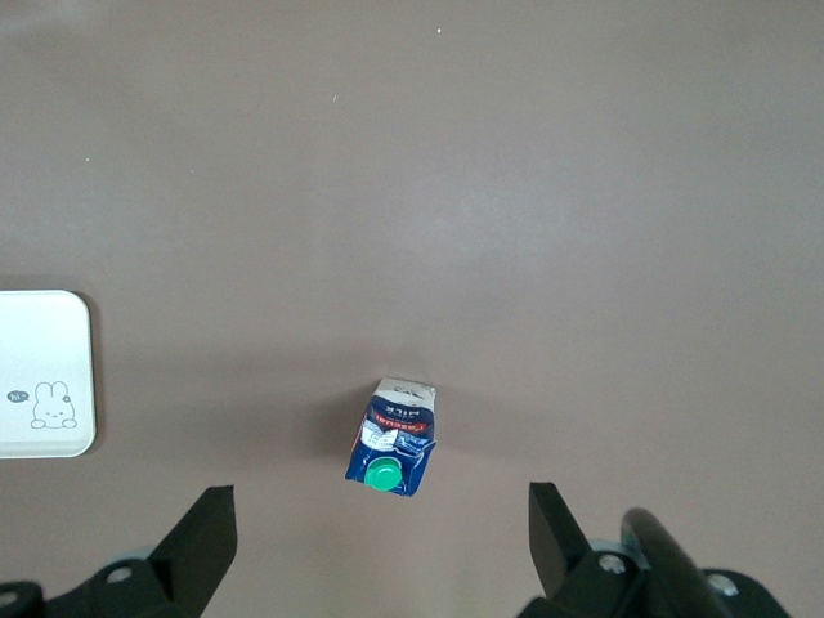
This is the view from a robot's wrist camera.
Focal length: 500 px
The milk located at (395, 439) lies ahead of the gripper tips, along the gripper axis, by 294 mm.
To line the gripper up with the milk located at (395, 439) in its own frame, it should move 5 mm to the left and 95 mm down.
